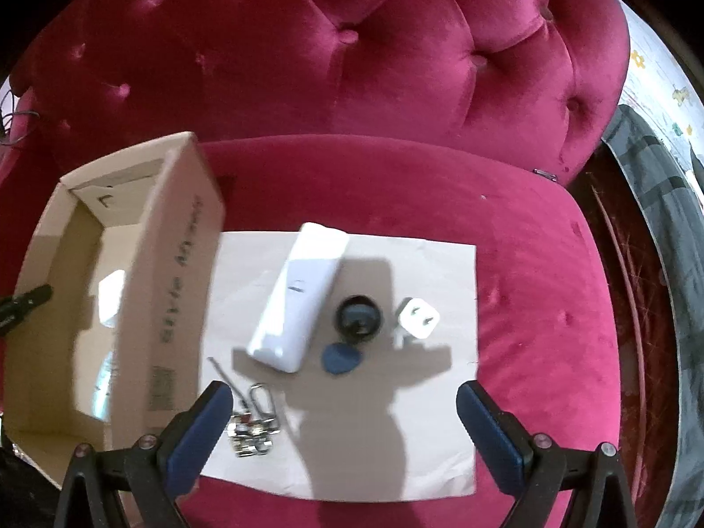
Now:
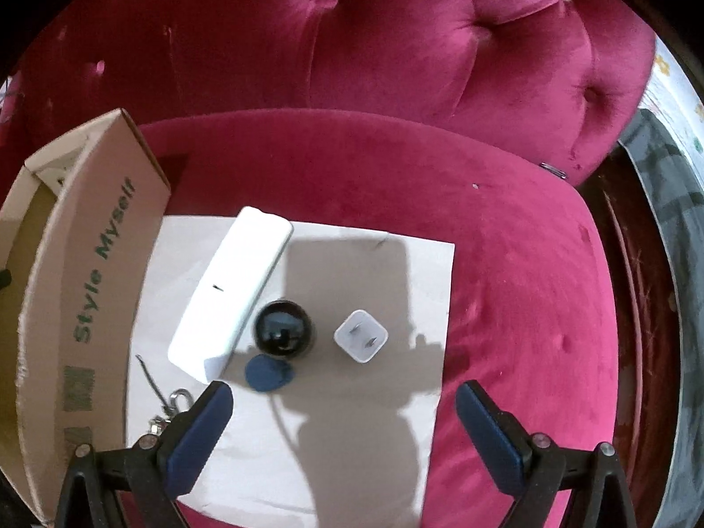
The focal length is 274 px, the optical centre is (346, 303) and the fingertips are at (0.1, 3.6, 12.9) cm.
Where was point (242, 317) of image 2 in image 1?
[318, 313]
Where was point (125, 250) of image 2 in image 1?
[197, 261]
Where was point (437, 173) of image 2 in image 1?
[454, 188]
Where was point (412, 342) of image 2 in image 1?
[452, 322]
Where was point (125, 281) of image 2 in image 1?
[197, 289]
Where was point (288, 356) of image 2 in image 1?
[361, 340]
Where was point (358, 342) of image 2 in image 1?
[418, 322]
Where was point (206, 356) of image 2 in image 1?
[288, 349]
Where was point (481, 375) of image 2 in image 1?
[505, 348]
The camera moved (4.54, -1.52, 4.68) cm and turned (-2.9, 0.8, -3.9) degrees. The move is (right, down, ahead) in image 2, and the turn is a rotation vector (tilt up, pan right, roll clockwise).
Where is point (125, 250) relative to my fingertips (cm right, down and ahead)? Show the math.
Same point in image 1: (197, 261)
Lens distortion: too large to triangulate
Estimated depth ≈ 16.0 cm
Right of the camera ≈ -17.4 cm
Down from the camera ≈ -4.1 cm
Offset = (right, down, depth) − fingertips = (-17.4, -4.1, 16.0) − (0.1, 3.6, 12.9) = (-17.5, -7.7, 3.1) cm
Between the fingers? no
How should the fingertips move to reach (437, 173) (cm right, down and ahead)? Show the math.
Same point in image 1: (454, 188)
Lens distortion: too large to triangulate
Estimated depth ≈ 24.2 cm
Right of the camera ≈ 9.1 cm
Down from the camera ≈ -13.0 cm
Offset = (right, down, depth) − fingertips = (9.1, -13.0, 24.2) − (0.1, 3.6, 12.9) = (9.0, -16.6, 11.3) cm
Between the fingers? no
